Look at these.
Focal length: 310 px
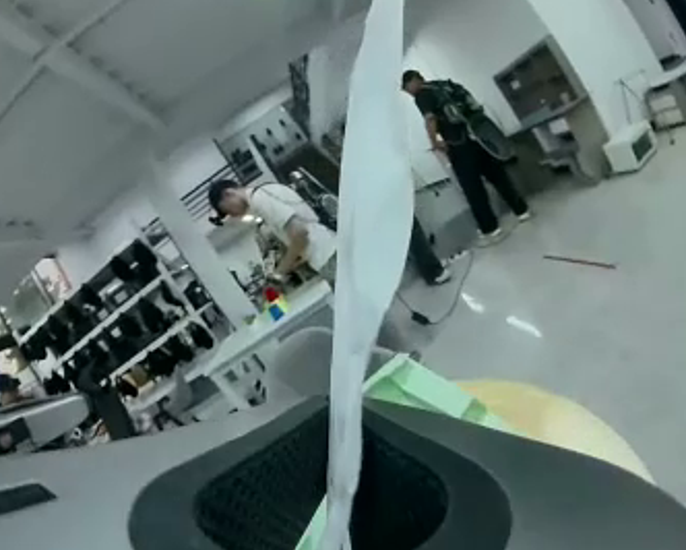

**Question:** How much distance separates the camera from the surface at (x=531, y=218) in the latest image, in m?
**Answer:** 2.49 m

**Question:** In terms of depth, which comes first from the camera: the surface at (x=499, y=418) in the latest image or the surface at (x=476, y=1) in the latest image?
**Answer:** the surface at (x=499, y=418) in the latest image

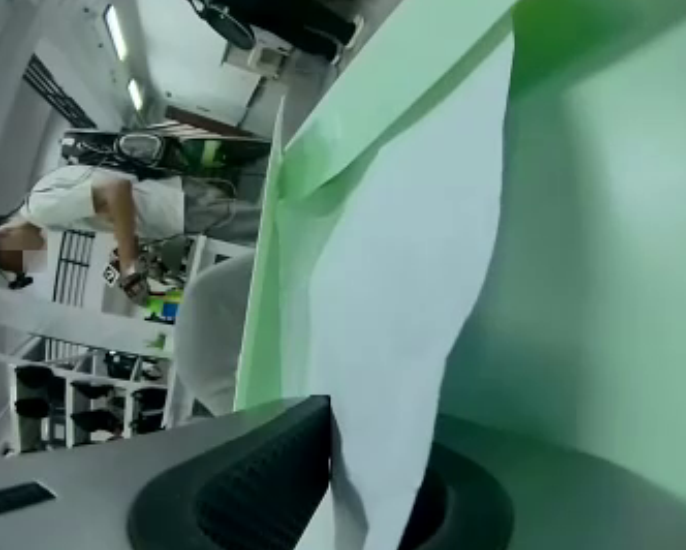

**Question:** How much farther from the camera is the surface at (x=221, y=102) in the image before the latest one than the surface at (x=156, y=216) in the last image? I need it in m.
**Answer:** 1.56 m

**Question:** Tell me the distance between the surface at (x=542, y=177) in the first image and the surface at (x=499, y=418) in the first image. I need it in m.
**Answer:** 3.37 m

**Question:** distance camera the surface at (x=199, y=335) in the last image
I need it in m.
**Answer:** 0.62 m

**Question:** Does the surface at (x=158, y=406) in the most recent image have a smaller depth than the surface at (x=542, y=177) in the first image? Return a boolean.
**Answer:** true

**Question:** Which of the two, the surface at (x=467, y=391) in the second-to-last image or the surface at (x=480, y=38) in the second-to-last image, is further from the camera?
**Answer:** the surface at (x=480, y=38) in the second-to-last image

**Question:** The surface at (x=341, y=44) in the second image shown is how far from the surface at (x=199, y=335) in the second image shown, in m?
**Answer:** 2.46 m

